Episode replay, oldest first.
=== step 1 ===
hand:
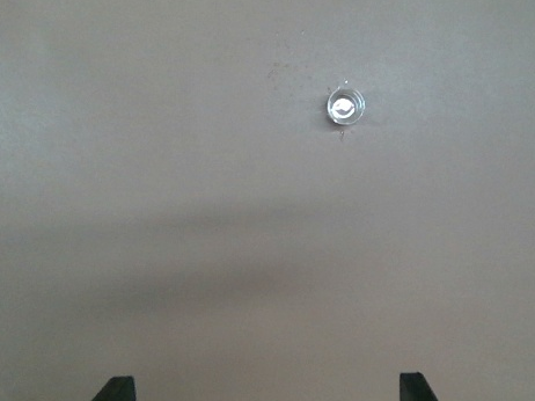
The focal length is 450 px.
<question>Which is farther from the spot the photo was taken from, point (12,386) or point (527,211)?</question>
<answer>Point (12,386)</answer>
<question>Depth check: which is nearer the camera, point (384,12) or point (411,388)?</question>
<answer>Point (411,388)</answer>
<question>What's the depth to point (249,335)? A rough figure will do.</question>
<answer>69 centimetres</answer>
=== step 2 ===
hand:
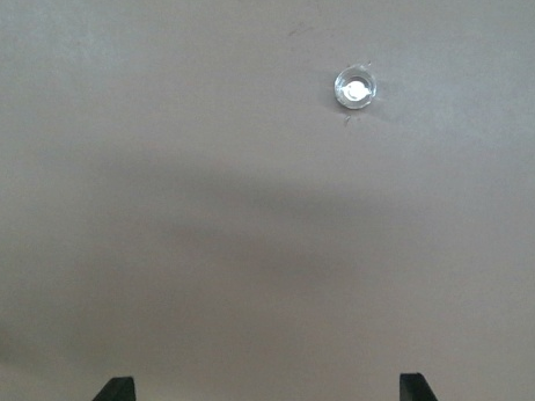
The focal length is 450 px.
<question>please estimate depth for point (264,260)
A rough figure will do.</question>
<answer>64 centimetres</answer>
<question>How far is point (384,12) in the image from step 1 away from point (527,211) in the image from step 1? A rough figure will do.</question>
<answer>35 centimetres</answer>
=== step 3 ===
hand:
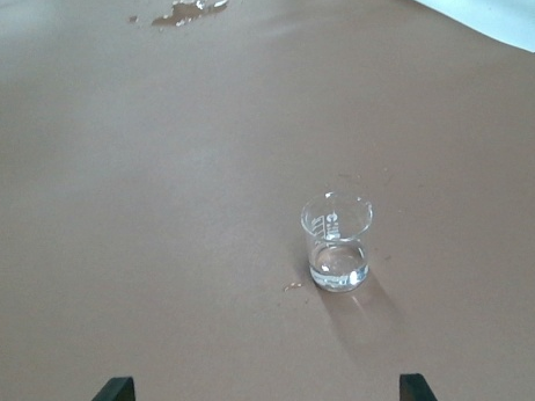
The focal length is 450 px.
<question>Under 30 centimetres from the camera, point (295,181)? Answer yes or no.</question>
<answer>No</answer>
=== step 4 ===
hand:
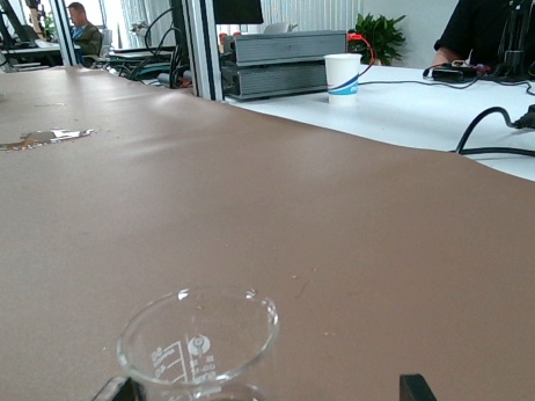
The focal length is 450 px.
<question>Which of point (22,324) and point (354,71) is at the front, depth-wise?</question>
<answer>Point (22,324)</answer>
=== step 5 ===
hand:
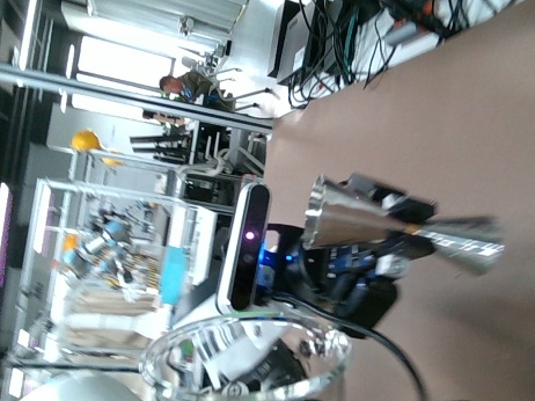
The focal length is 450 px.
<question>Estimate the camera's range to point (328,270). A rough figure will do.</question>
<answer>30 centimetres</answer>
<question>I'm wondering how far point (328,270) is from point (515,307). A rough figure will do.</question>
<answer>26 centimetres</answer>
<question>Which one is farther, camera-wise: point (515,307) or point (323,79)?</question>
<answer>Point (323,79)</answer>
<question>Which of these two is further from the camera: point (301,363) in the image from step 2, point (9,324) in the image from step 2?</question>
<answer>Point (9,324) in the image from step 2</answer>
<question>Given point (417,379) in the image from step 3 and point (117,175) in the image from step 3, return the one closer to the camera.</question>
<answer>Point (417,379) in the image from step 3</answer>
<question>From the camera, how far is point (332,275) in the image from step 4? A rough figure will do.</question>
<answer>27 centimetres</answer>
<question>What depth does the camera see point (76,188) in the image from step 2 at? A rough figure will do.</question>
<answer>68 centimetres</answer>
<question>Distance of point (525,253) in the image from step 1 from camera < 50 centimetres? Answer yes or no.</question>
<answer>No</answer>
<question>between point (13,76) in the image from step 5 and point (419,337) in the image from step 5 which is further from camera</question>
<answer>Point (13,76) in the image from step 5</answer>
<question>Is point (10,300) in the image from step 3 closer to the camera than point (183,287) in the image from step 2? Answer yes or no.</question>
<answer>Yes</answer>
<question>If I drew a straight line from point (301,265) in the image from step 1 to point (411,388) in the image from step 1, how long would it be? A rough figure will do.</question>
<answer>54 centimetres</answer>
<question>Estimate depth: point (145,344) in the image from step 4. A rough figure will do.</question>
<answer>17 centimetres</answer>
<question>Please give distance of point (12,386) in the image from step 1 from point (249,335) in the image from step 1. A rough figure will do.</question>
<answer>40 centimetres</answer>
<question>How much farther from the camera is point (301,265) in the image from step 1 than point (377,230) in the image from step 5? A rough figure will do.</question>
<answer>40 centimetres</answer>
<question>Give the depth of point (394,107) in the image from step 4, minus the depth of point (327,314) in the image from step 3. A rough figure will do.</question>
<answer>47 centimetres</answer>
